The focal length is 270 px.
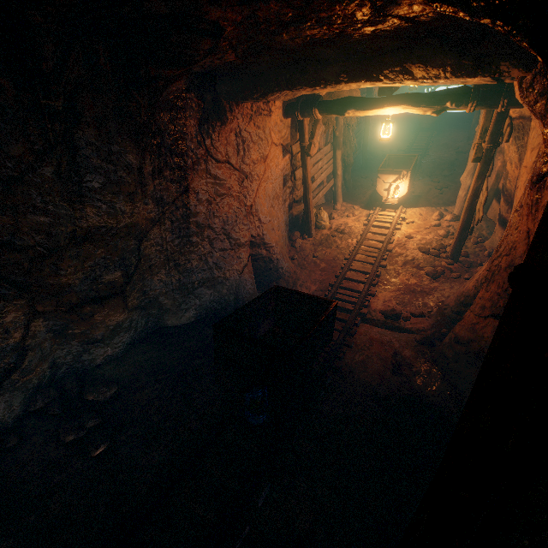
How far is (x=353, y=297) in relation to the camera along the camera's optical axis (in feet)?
22.4

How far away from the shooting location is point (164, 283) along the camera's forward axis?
17.7ft

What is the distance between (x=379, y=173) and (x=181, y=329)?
7.86m

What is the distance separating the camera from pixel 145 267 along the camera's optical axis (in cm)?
488

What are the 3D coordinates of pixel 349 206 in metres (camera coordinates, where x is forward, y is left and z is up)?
(10.67, -2.95, 2.62)

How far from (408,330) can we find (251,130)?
555 centimetres

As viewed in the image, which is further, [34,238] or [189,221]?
[189,221]

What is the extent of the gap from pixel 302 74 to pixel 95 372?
5.60 m

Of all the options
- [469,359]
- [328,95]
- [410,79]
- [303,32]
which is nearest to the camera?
[303,32]

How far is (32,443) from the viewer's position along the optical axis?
344 centimetres

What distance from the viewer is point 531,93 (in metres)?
2.92

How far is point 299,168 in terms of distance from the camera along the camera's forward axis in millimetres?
7867

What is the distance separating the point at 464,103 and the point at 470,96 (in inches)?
4.8

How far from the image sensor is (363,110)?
597 cm

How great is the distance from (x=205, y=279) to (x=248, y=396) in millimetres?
3636

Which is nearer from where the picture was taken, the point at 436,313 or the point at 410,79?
the point at 410,79

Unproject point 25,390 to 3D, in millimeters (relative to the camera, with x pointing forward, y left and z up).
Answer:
(3709, 3367, -1582)

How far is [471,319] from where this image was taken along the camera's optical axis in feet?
14.5

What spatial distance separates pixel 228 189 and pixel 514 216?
4.93 meters

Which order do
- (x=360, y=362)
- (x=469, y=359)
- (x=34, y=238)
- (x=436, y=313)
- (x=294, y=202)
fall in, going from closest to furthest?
1. (x=34, y=238)
2. (x=469, y=359)
3. (x=360, y=362)
4. (x=436, y=313)
5. (x=294, y=202)

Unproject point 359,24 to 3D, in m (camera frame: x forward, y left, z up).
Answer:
(2.34, -0.73, 2.13)

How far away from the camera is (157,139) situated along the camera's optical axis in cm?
423

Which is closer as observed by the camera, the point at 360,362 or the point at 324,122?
the point at 360,362
